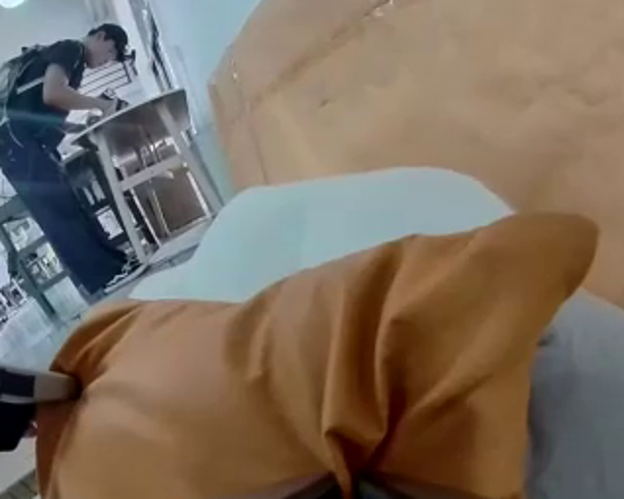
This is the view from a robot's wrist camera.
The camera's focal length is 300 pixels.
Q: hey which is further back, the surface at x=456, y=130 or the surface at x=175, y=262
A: The surface at x=175, y=262
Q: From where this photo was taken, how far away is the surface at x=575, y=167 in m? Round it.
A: 0.28 m
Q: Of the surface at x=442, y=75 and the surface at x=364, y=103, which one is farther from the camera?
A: The surface at x=364, y=103
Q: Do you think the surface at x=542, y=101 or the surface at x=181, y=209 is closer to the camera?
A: The surface at x=542, y=101
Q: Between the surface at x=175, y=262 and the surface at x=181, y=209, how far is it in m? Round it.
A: 1.29 m
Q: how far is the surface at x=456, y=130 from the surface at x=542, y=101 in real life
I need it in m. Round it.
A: 0.14 m
